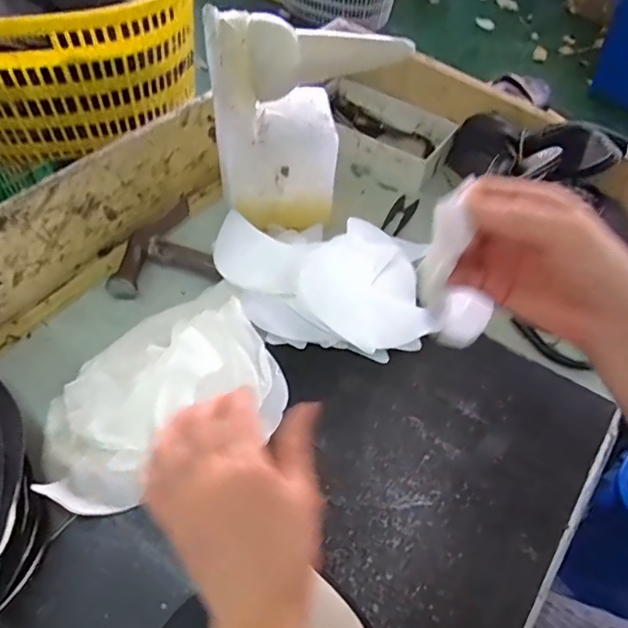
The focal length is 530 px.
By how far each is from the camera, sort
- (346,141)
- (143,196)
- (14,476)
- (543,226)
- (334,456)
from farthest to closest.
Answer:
(346,141), (143,196), (334,456), (14,476), (543,226)

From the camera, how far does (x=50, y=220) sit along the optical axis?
0.502 meters

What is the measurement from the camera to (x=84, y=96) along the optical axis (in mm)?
1002

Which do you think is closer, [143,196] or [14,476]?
[14,476]

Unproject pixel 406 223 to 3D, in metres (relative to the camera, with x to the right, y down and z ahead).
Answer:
(0.117, -0.109, 0.661)

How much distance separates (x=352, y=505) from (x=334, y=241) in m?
0.273

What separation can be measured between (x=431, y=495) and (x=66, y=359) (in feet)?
1.163

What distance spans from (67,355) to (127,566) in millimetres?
224

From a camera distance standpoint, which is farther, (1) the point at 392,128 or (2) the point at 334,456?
(1) the point at 392,128

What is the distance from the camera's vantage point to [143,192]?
0.583 meters

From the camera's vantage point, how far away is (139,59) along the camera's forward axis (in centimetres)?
99.5

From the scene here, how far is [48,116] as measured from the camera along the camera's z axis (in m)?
1.016

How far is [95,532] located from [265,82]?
0.409m

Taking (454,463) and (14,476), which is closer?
(14,476)

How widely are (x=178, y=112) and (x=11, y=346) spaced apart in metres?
0.285

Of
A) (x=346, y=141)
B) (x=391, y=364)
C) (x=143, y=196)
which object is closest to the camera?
(x=391, y=364)

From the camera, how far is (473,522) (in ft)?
1.263

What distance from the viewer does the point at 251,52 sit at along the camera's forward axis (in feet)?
1.605

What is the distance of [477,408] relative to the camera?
446 mm

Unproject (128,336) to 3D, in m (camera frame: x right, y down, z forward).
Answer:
(-0.173, 0.024, 0.503)

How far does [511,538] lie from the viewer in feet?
1.241

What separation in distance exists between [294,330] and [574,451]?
257mm

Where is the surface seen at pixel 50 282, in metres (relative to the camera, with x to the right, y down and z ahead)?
(-0.261, -0.028, 0.540)
